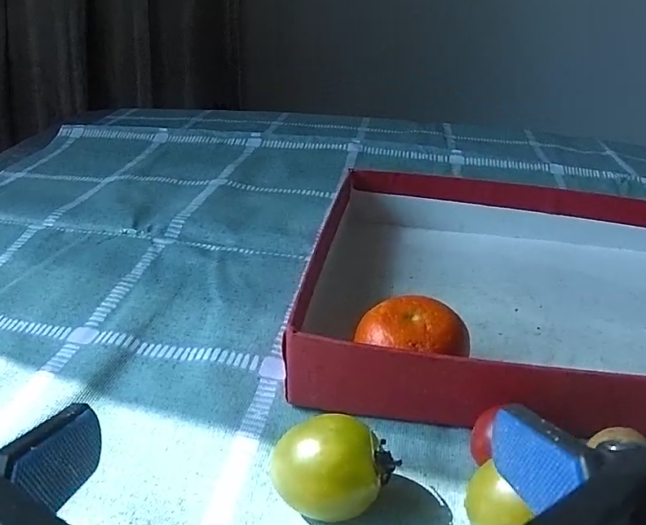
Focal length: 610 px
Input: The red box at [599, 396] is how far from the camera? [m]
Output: 0.198 meters, roughly.
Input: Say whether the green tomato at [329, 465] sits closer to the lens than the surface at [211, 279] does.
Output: Yes.
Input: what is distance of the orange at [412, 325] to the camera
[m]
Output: It's 0.221 meters away.
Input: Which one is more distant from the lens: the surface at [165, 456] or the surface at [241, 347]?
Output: Farther: the surface at [241, 347]
